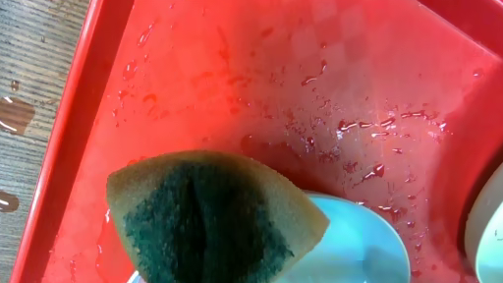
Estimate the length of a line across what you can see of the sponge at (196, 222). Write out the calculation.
Physical size ≈ 4.3 cm
Edges: (139, 272), (264, 166)
Apparent size = √((264 − 139)² + (272 − 166)²) = 164 px
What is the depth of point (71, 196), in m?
0.157
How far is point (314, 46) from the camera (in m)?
0.149
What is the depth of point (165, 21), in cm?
13.3
